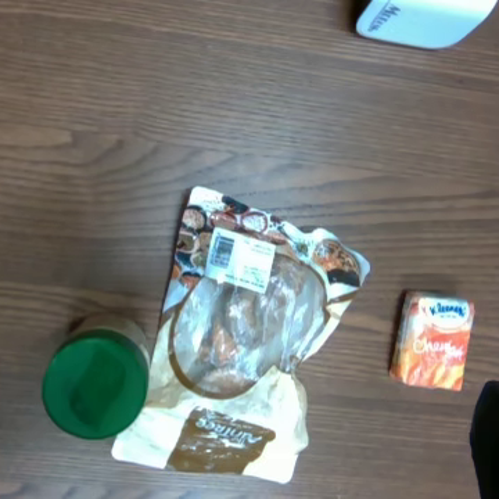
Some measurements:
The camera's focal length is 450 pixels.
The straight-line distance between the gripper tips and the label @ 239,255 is 248 millimetres.
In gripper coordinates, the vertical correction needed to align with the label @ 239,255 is 81 millimetres down.
